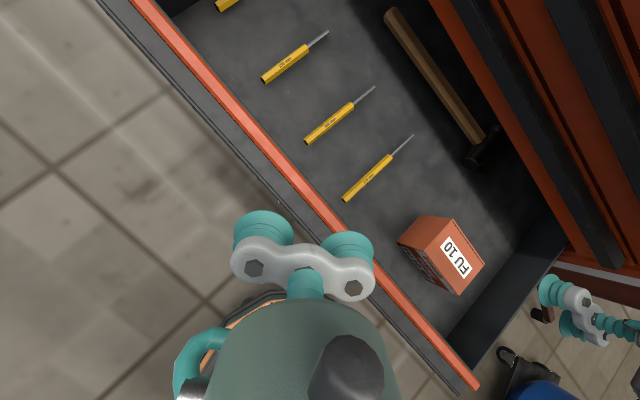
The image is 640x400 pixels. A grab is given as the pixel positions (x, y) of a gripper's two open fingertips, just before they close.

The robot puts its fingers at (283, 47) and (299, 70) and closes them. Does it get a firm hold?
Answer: Yes

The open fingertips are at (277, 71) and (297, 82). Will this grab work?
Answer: No

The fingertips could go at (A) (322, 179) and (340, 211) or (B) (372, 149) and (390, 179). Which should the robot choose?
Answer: B

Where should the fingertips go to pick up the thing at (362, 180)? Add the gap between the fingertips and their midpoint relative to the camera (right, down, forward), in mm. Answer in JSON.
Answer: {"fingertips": [[367, 161], [379, 182]], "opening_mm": 40, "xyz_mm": [88, -46, 380]}

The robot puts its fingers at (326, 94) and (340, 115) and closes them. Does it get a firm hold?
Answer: No

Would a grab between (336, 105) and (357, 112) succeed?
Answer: No

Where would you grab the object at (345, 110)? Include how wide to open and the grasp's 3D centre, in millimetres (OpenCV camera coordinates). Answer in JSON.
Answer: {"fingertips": [[334, 104], [347, 123]], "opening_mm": 36, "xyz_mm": [33, -135, 362]}

